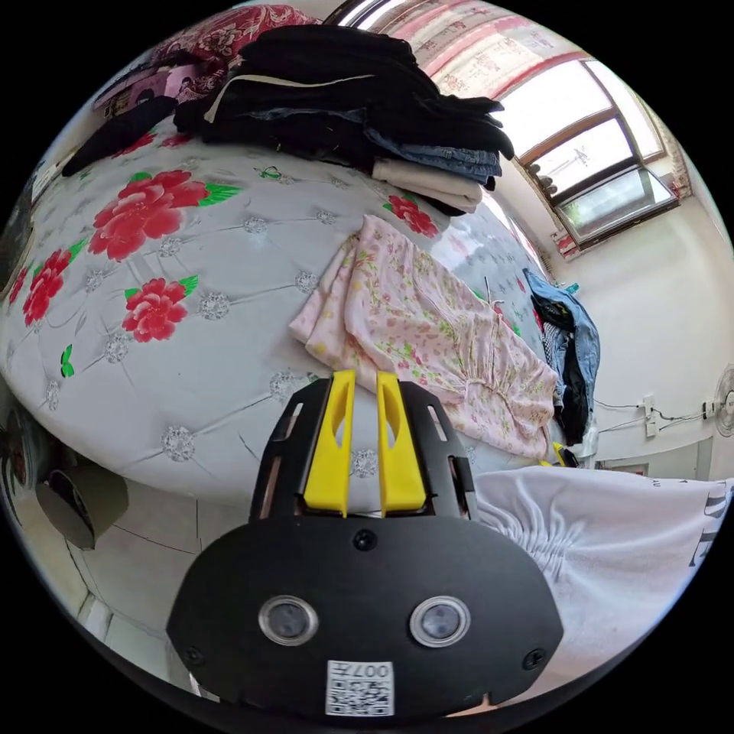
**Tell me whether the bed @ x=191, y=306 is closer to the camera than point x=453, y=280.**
yep

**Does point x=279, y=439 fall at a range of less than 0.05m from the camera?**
nope

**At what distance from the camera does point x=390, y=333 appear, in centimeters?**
27.4cm

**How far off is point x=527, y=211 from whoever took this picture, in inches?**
47.9in

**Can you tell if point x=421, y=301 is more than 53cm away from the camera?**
nope

